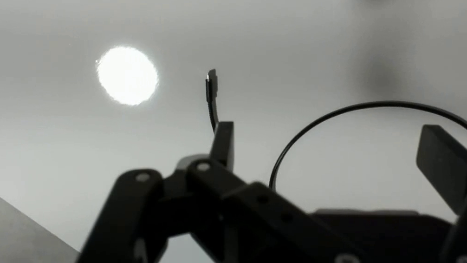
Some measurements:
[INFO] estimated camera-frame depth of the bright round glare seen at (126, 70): 30 centimeters
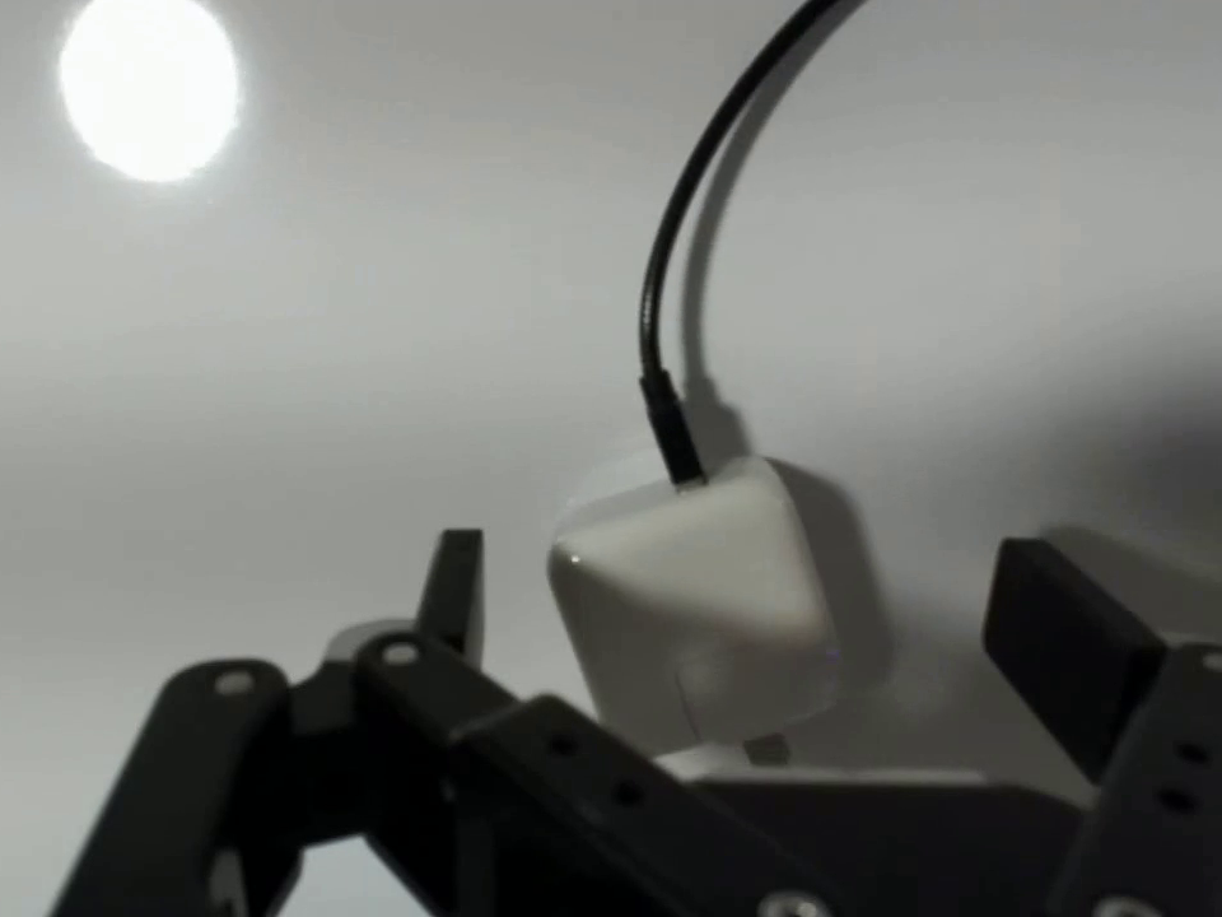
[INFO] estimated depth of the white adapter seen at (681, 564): 16 centimeters
